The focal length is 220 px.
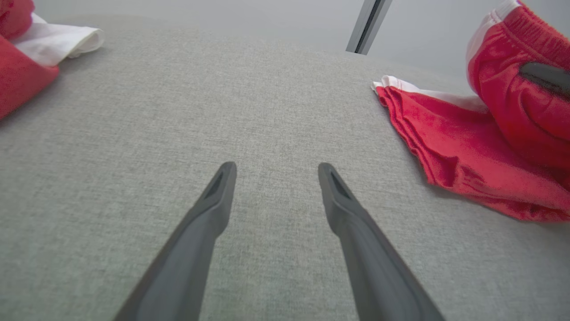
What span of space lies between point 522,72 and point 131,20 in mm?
443

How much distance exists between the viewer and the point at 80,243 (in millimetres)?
105

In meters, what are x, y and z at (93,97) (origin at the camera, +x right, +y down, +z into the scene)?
(-0.156, -0.045, 0.170)

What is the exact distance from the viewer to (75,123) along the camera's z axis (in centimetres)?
15.1

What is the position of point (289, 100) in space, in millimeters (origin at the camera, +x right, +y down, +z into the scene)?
(4, -52, 212)

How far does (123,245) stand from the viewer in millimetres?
108

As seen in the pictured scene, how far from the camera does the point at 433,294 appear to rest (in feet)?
0.390

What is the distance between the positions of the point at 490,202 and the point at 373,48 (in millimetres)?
603

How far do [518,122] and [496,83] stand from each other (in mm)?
38

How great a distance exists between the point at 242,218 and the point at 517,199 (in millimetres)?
202

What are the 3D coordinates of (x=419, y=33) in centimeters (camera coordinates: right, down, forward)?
(37.9, -34.0, 60.6)

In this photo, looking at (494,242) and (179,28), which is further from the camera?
(179,28)

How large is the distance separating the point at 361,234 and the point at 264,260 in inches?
2.61

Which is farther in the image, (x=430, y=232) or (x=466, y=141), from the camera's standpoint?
(x=466, y=141)

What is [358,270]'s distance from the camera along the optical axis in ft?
0.210

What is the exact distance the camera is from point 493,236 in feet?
0.484

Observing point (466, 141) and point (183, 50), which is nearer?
point (466, 141)

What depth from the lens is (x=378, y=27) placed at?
602mm

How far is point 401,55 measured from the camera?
652 millimetres

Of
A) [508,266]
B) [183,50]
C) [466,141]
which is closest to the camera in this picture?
[508,266]

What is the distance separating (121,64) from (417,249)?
0.971ft

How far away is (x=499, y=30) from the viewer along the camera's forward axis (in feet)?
0.567

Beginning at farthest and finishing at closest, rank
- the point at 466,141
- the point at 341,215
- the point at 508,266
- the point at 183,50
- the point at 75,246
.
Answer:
the point at 183,50 > the point at 466,141 > the point at 508,266 > the point at 75,246 > the point at 341,215
